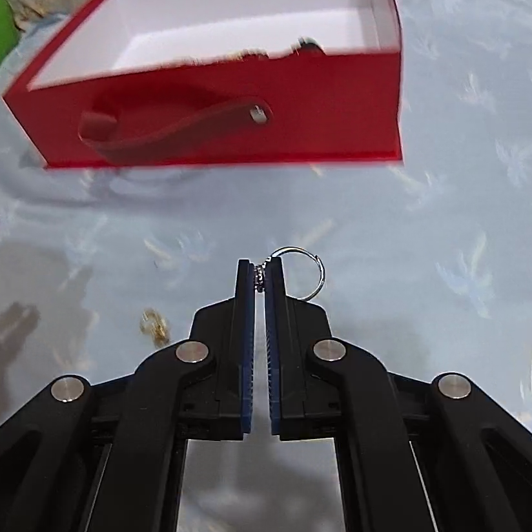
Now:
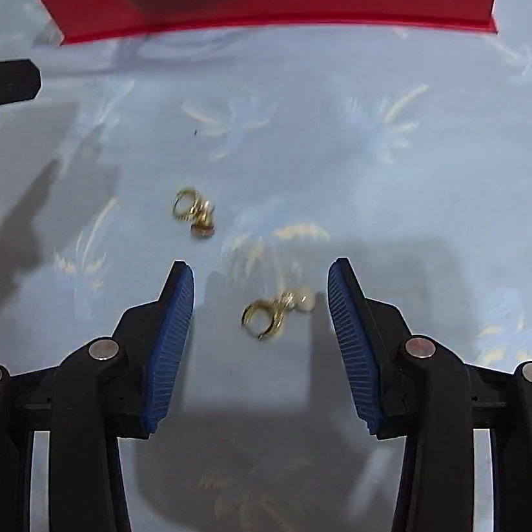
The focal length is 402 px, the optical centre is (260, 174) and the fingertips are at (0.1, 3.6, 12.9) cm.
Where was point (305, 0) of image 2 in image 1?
[241, 146]
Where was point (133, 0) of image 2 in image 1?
[102, 152]
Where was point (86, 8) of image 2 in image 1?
[63, 142]
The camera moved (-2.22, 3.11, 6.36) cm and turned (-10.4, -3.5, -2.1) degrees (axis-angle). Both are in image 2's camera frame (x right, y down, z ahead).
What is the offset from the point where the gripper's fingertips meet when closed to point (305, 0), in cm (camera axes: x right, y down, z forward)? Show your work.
Match in image 1: (241, 146)
Lens distortion: too large to triangulate
Estimated depth ≈ 22.6 cm
Right of the camera ≈ 2.7 cm
Down from the camera ≈ -10.6 cm
From the fingertips = (right, down, depth) - fingertips = (2.7, -10.6, 22.6) - (0.1, 3.6, 12.9) = (2.6, -14.2, 9.7) cm
Between the fingers? no
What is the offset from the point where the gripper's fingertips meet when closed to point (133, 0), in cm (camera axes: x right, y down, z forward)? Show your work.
Match in image 1: (102, 152)
Lens distortion: too large to triangulate
Estimated depth ≈ 20.8 cm
Right of the camera ≈ -7.3 cm
Down from the camera ≈ -10.0 cm
From the fingertips = (right, down, depth) - fingertips = (-7.3, -10.0, 20.8) - (0.1, 3.6, 12.9) = (-7.4, -13.6, 7.9) cm
Between the fingers? no
